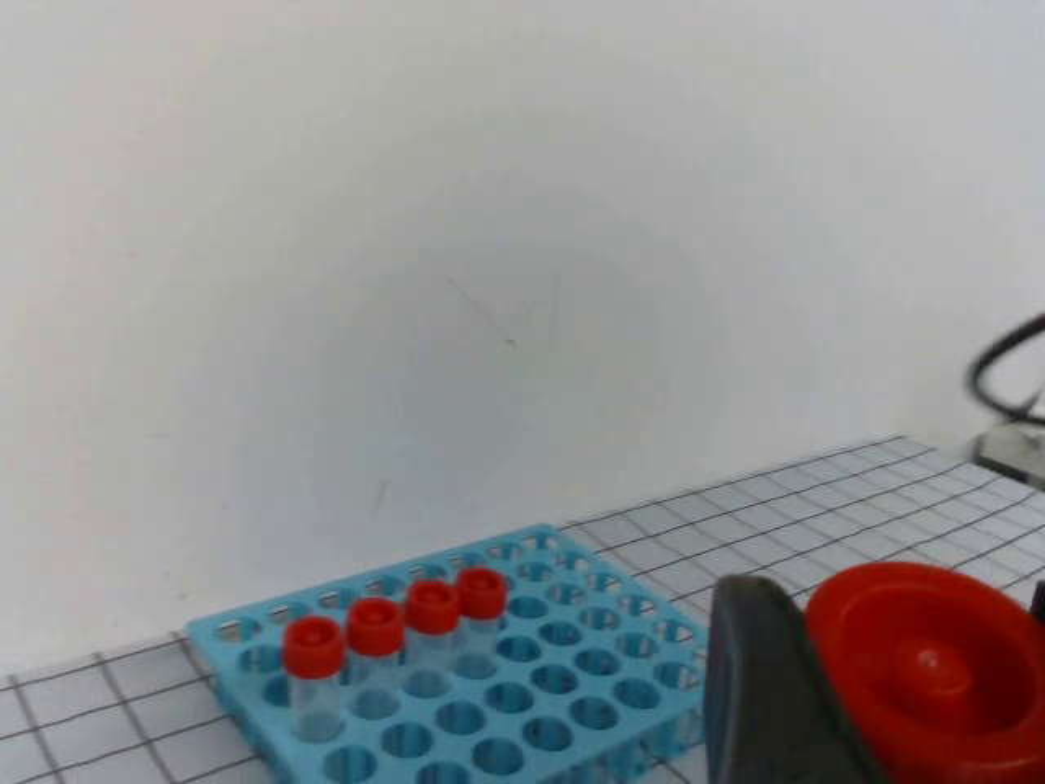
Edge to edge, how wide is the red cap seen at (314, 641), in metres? 0.030
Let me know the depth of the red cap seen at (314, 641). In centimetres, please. 51.3
